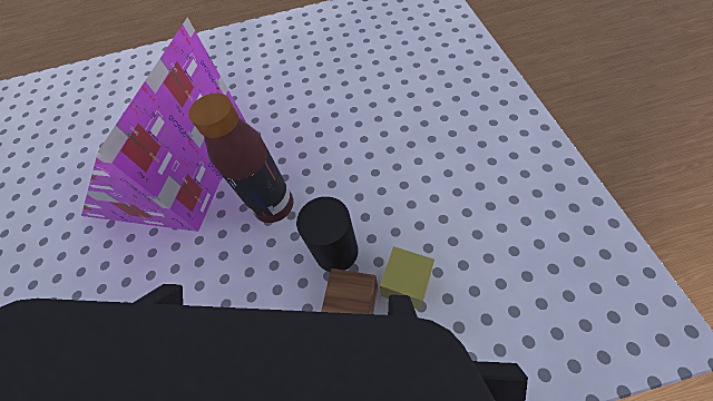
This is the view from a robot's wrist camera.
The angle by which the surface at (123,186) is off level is 90°.
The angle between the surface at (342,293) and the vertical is 90°.
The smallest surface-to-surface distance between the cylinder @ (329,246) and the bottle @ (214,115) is 1.8 inches.
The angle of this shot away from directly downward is 30°.
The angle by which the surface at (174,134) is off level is 90°.
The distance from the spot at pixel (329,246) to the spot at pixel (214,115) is 4.8 inches.
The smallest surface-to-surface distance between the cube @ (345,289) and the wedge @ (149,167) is 6.1 inches.
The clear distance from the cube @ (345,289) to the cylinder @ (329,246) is 0.3 inches.
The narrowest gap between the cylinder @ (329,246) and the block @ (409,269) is 1.3 inches.
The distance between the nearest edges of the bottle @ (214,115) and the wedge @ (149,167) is 1.9 inches.
